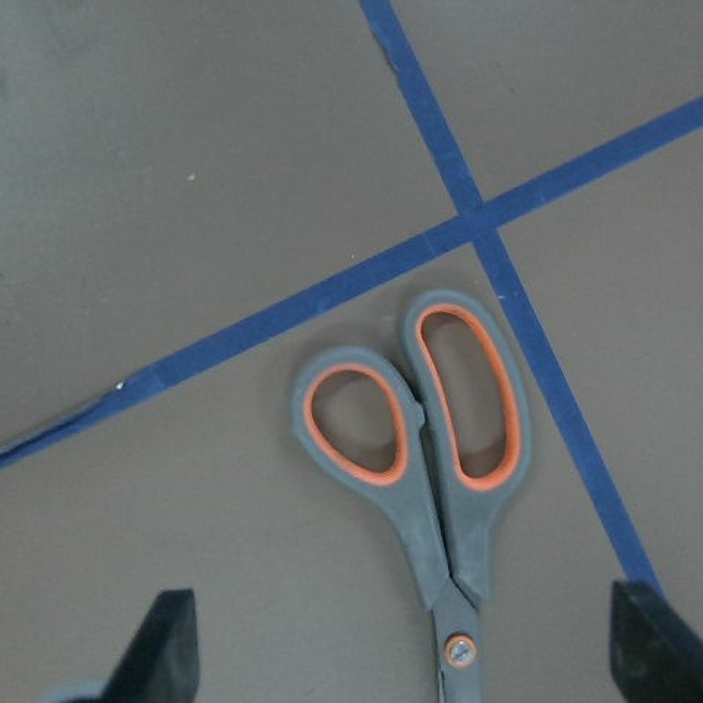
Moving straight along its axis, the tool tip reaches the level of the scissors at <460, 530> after 6.3 centimetres.
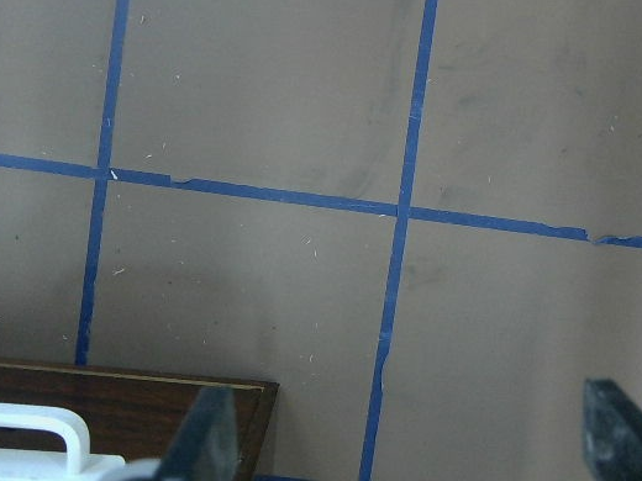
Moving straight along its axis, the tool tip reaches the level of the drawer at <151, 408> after 23.5 centimetres.
